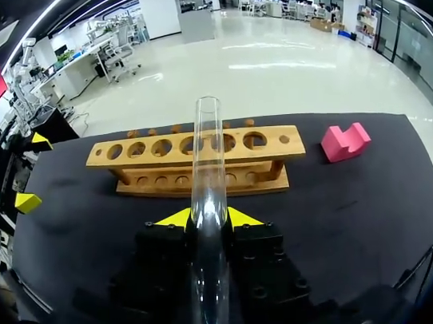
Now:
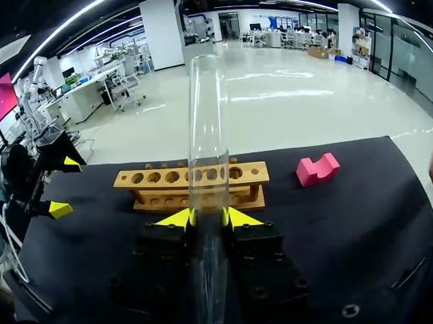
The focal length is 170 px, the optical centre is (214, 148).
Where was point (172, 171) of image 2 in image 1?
[161, 140]
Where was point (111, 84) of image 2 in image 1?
[104, 56]
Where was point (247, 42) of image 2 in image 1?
[246, 11]
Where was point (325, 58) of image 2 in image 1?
[328, 31]
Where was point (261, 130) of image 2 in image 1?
[262, 98]
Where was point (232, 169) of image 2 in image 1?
[250, 134]
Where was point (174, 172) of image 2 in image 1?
[165, 141]
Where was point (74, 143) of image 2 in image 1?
[68, 119]
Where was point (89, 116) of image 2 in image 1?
[84, 90]
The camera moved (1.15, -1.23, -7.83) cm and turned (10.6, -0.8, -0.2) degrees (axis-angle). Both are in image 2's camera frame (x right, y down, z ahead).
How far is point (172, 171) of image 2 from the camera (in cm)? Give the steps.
Match in image 1: (161, 140)
Lens distortion: small
With the camera's turn undone = (161, 140) rotated by (-10.6, 0.8, 0.2) degrees = (163, 171)
Shift in x = 163 - 172 = -9 px, too small to triangulate
Depth by eye: about 24.5 cm
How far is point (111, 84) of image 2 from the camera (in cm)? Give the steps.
Match in image 1: (104, 56)
Lens distortion: too large to triangulate
Depth by eye: about 278.1 cm
